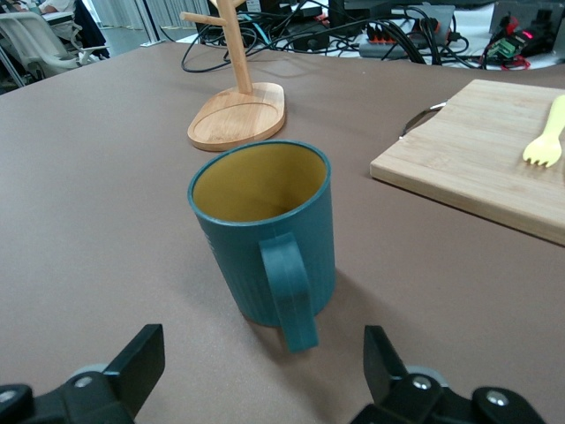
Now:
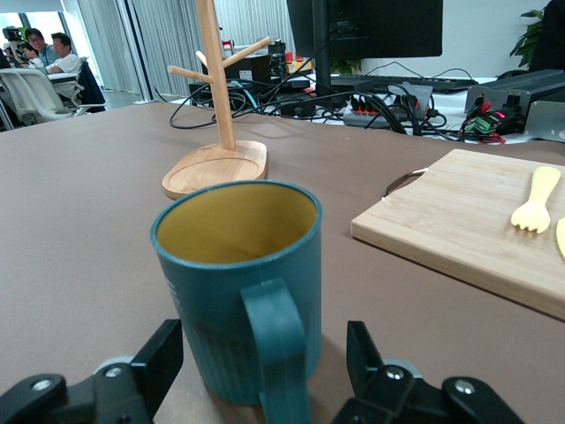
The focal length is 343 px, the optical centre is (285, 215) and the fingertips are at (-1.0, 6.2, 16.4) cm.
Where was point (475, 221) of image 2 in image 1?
[488, 157]
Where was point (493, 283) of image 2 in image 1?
[501, 215]
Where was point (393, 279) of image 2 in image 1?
[410, 215]
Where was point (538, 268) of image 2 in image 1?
[543, 199]
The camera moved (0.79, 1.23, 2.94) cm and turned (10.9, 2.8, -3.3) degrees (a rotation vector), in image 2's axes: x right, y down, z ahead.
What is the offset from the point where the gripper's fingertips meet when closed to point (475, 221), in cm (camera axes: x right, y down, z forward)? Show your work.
Same point in image 1: (488, 157)
Lens distortion: small
Without the rotation = (488, 157) rotated by (-10.9, -2.8, 3.3) degrees = (465, 234)
Disparity in y = 234 − 221 = 13 px
Pixels from centre = 234 − 215 = 19 px
Depth = (focal length × move down − pixels from centre × move ahead) ÷ disparity = (343 × 1.23 − 19 × 2.94) ÷ 13 = (421.89 − 55.86) ÷ 13 = 366.03 ÷ 13 = 28.2 cm
Right of the camera ≈ 15.8 cm
Down from the camera ≈ 0.5 cm
Offset = (right, down, depth) − fingertips = (15.8, 0.5, 28.2) − (-1.0, 6.2, 16.4) = (16.8, -5.7, 11.8) cm
Is that point where the fingertips would close? no
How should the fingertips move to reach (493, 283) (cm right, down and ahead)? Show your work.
Same point in image 1: (501, 215)
Lens distortion: small
Without the rotation = (501, 215) rotated by (-10.9, -2.8, 3.3) degrees = (480, 292)
Disparity in x = 480 − 493 = -13 px
Pixels from centre = 480 − 285 = 195 px
Depth = (focal length × move right − pixels from centre × move ahead) ÷ disparity = (343 × 0.79 − 195 × 2.94) ÷ (-13) = (270.97 − 573.3) ÷ (-13) = -302.33 ÷ (-13) = 23.3 cm
Right of the camera ≈ 14.4 cm
Down from the camera ≈ 4.7 cm
Offset = (right, down, depth) − fingertips = (14.4, 4.7, 23.3) − (-1.0, 6.2, 16.4) = (15.4, -1.5, 6.9) cm
Is that point where the fingertips would close? no
